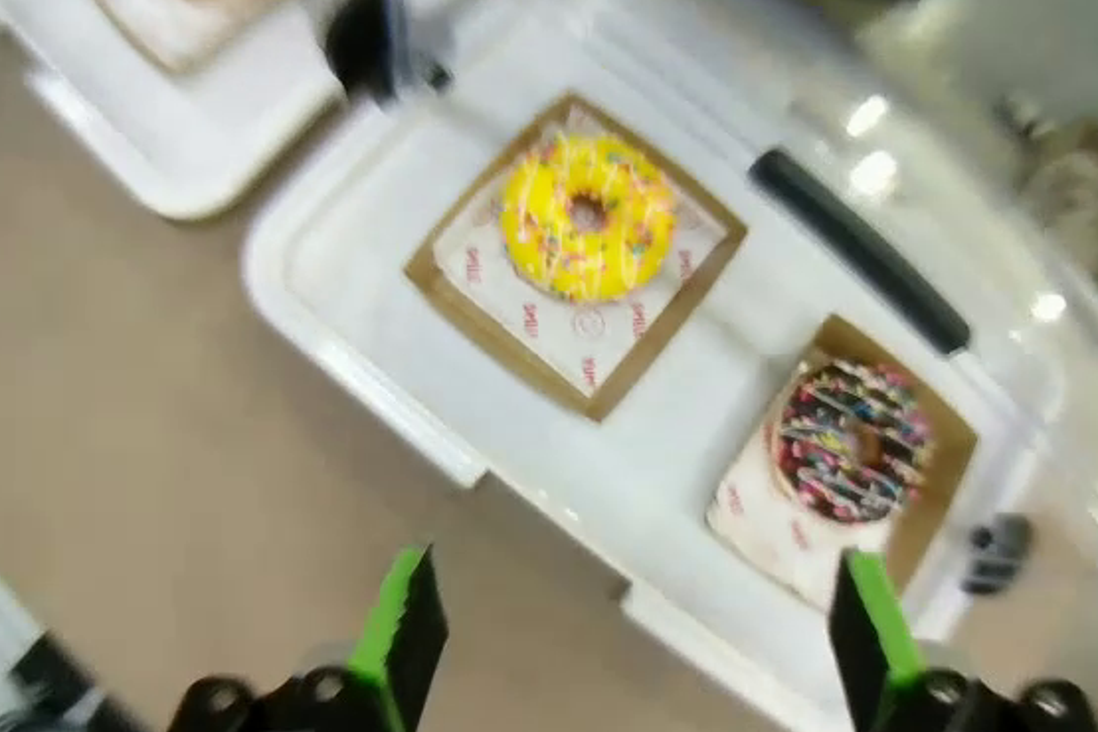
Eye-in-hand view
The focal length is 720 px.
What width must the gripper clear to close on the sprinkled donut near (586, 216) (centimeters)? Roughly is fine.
Approximately 9 cm.
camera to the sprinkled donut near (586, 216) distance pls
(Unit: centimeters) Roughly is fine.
Approximately 38 cm.
